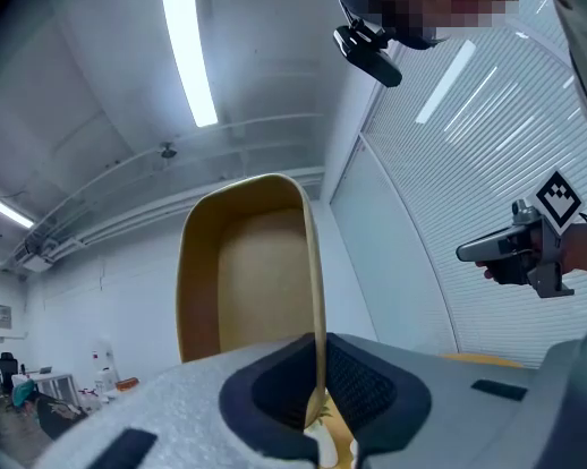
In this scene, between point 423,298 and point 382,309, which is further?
point 382,309

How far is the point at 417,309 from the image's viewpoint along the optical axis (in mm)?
979

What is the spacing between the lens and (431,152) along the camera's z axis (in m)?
0.713

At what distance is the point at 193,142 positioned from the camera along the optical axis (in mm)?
2096

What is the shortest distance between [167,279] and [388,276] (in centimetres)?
275.3

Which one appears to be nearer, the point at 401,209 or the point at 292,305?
the point at 292,305

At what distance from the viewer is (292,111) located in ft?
7.300

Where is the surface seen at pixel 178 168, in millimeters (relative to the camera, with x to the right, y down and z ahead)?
(-1706, -989, 2283)

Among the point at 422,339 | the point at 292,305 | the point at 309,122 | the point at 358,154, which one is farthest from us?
the point at 309,122

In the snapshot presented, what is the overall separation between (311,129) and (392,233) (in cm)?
202.4

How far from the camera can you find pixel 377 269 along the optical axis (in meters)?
1.439

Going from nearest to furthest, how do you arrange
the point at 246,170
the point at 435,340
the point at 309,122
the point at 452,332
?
the point at 452,332, the point at 435,340, the point at 309,122, the point at 246,170

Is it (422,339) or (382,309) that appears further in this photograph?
(382,309)

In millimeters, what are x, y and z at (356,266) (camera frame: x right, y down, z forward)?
(728, 374, 1871)

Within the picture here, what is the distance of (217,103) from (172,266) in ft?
7.359

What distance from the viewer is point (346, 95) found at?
1304 millimetres

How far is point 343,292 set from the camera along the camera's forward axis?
74.86 inches

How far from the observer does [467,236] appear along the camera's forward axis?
1.935 ft

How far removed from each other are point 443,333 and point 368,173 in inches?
52.54

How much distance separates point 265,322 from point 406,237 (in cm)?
120.8

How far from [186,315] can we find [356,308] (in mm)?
2033

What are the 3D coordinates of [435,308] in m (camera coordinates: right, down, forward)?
(0.904, 0.470, 0.808)

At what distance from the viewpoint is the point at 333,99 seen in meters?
1.526
